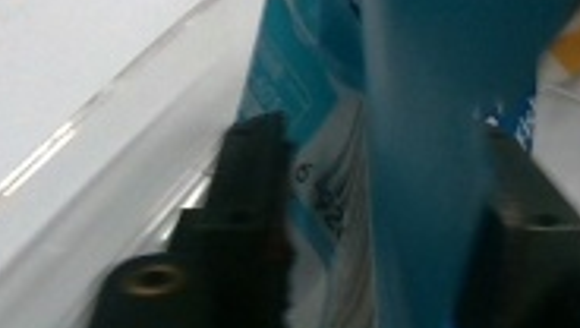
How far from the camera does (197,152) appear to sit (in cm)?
32.3

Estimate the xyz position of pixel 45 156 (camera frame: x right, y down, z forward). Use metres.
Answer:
(-0.115, -0.004, 0.323)

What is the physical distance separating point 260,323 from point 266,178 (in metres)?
0.020

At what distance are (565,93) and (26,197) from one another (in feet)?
0.875

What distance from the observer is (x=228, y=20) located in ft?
1.268

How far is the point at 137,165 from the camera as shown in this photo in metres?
0.319

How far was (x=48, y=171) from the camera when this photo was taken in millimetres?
317

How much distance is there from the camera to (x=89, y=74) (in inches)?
14.15

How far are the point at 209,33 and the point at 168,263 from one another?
0.318m

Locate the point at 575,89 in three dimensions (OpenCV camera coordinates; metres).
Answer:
(0.147, -0.038, 0.349)

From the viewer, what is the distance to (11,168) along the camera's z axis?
319 mm

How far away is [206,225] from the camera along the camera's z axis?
0.081m

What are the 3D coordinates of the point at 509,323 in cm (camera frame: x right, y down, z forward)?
(2.5, 1.8, 7.8)

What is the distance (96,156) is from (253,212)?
256 millimetres

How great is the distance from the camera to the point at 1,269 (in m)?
0.283

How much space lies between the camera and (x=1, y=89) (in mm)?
353

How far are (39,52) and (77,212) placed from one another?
11.5 cm
